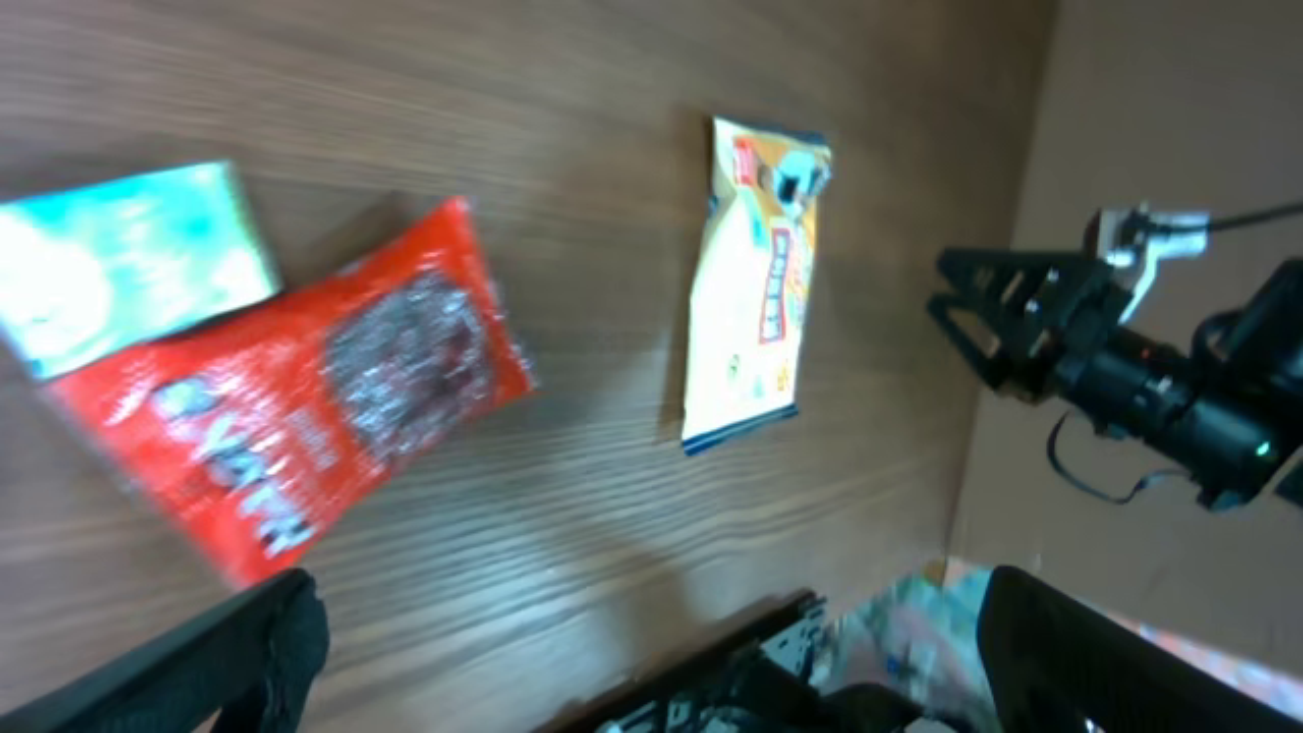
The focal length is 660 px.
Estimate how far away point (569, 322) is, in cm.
38.8
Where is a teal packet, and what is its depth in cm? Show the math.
Pixel: (123, 265)
Edges: (94, 185), (152, 339)
Span in pixels = sqrt((152 - 94)^2 + (339 - 185)^2) = 165 px
Actual span ≈ 5.2 cm
Distance from the camera = focal length * actual span / span in pixels = 660 * 5.2 / 165 = 20.8 cm
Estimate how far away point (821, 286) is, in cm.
56.6
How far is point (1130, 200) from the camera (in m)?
0.759
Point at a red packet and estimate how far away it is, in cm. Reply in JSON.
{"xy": [306, 426], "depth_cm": 26.1}
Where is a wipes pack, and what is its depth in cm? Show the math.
Pixel: (758, 286)
Edges: (736, 430), (773, 131)
Span in pixels = sqrt((773 - 736)^2 + (430 - 131)^2) = 301 px
Actual span ≈ 21.3 cm
Distance from the camera = focal length * actual span / span in pixels = 660 * 21.3 / 301 = 46.7 cm
